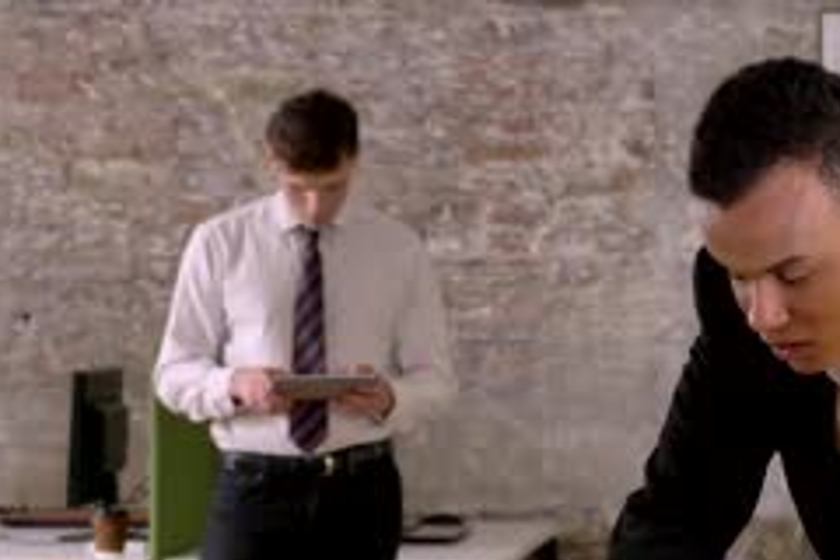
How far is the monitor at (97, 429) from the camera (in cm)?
545.7
